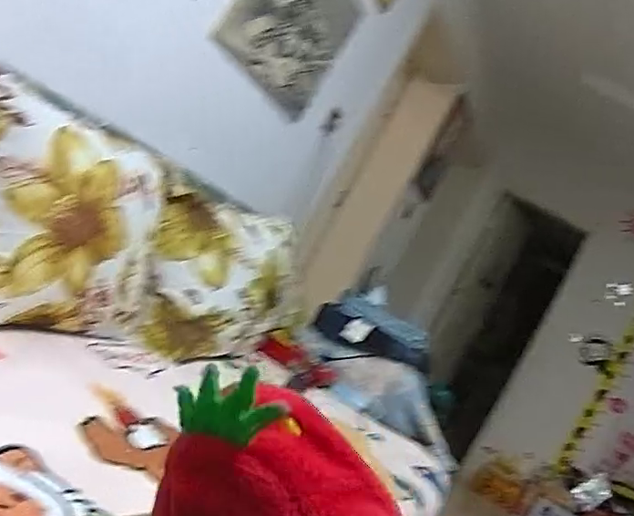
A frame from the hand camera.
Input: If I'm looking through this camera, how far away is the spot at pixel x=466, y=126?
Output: 3.12 metres
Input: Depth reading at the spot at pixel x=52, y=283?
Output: 0.82 metres
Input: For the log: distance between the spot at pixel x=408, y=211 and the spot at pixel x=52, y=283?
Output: 2.31 metres
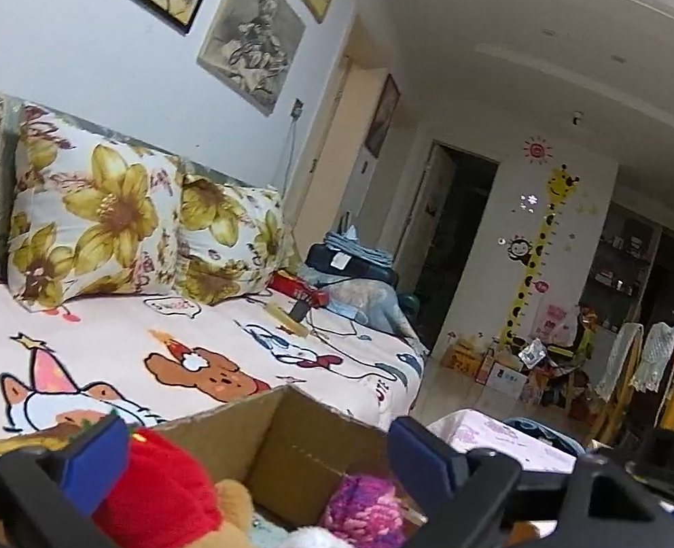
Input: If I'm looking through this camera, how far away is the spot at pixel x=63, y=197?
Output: 0.72 metres
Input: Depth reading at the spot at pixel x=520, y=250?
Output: 3.53 metres
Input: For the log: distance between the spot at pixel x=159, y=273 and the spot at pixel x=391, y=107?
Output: 2.35 metres
